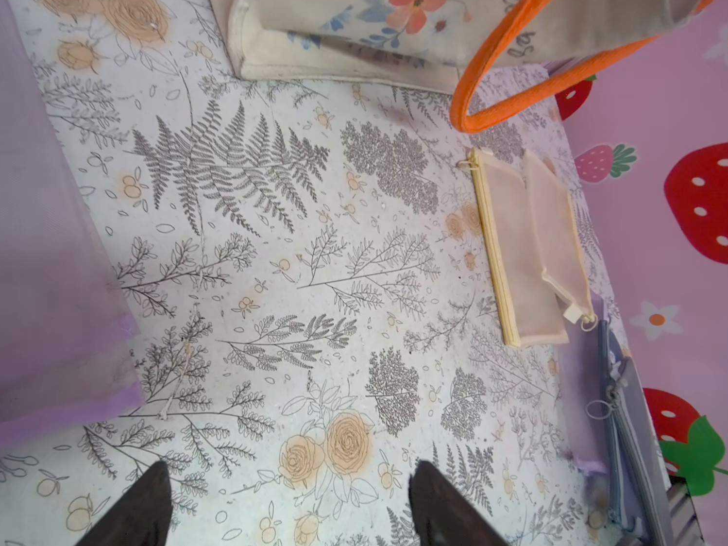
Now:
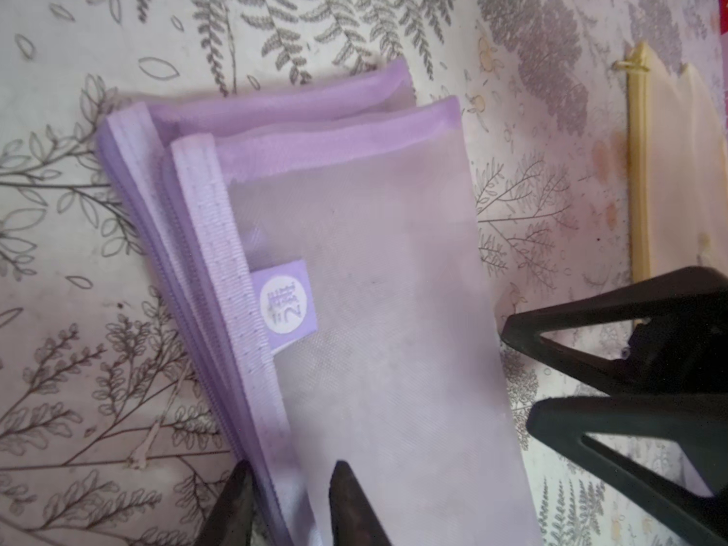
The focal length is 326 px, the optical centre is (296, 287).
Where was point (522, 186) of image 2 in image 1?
[389, 251]
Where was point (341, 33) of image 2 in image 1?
[258, 191]
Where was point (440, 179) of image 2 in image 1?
[325, 257]
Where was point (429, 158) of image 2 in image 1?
[316, 246]
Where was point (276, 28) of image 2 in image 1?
[221, 197]
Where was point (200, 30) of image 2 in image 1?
[183, 207]
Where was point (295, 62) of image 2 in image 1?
[232, 211]
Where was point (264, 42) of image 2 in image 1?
[216, 205]
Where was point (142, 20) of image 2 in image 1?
[157, 209]
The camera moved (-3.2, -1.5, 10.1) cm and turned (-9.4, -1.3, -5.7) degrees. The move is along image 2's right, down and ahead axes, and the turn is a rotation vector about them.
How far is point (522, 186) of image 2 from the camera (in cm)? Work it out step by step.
Same point in image 1: (389, 251)
Lens distortion: small
Without the rotation = (389, 251) rotated by (9.4, 1.3, 5.7) degrees = (406, 205)
Disparity in x = 406 - 522 = -116 px
Pixels from centre = 406 - 296 = 110 px
Depth = (focal length * move right - pixels from centre * move ahead) / disparity = (326 * (-3.2) - 110 * 10.1) / (-116) = (-1043.2 - 1111) / (-116) = -2154.2 / (-116) = 18.6 cm
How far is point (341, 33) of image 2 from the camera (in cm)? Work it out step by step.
Same point in image 1: (258, 191)
Lens distortion: small, but non-square pixels can throw off triangulation
Estimated depth ~ 12.5 cm
